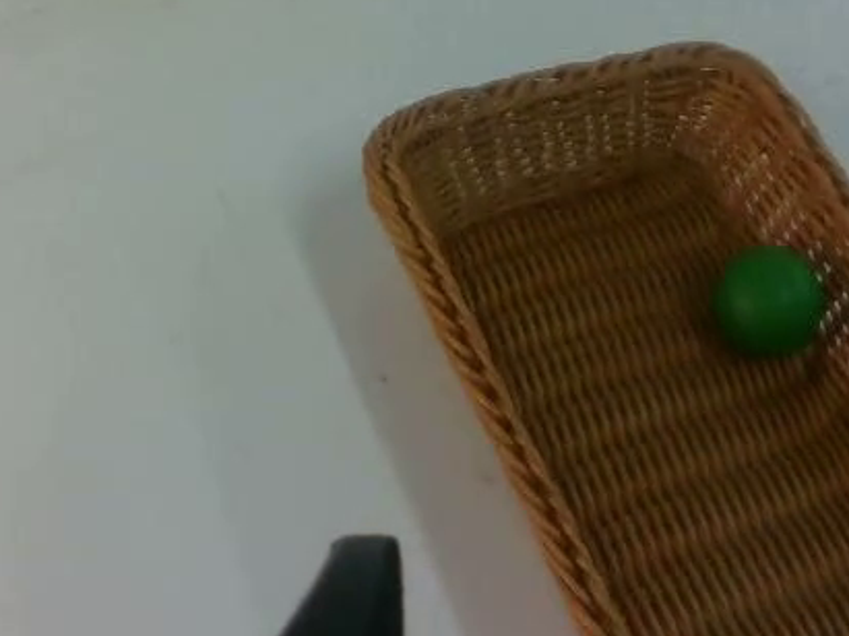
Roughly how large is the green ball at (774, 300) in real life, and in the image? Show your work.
Actual size ~ 4.4 cm
Edges: (713, 300), (825, 300)
Size in pixels = 825 - 713 = 112 px
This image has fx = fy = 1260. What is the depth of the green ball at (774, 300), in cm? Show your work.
Distance from the camera = focal length * actual size / size in pixels = 1260 * 4.4 / 112 = 49.5 cm
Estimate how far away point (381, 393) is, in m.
0.519
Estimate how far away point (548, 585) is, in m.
0.475
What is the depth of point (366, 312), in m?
0.543
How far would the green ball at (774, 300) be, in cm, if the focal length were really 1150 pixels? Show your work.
Distance from the camera = focal length * actual size / size in pixels = 1150 * 4.4 / 112 = 45.2 cm
